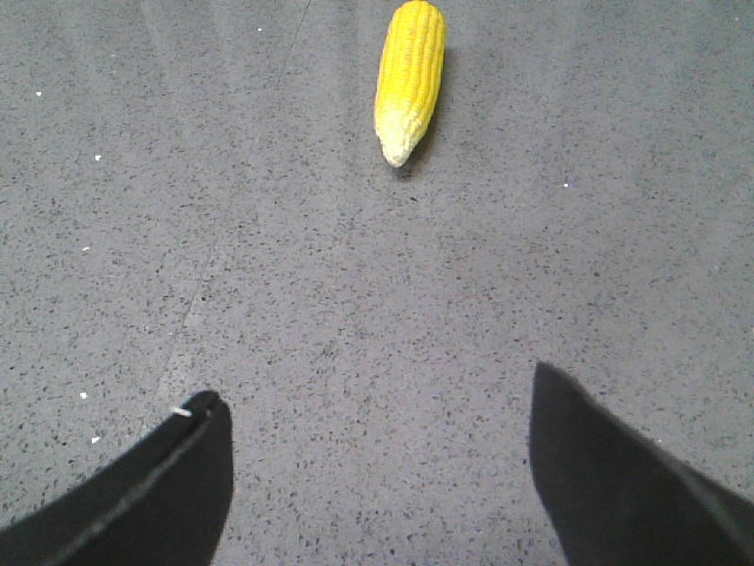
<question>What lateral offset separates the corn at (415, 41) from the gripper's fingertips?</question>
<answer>2.6 cm right</answer>
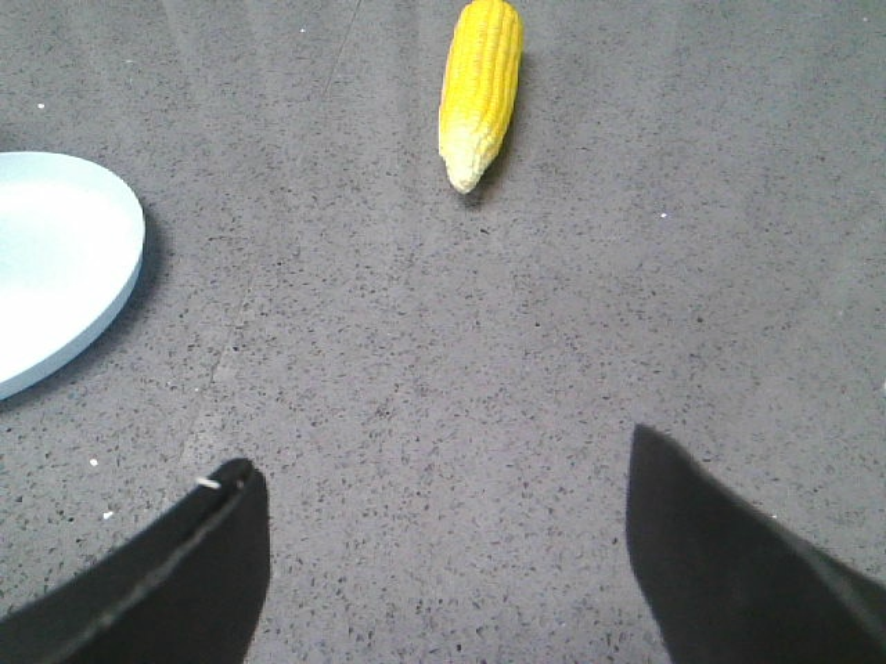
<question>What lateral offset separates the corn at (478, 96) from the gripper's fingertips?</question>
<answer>1.8 cm right</answer>
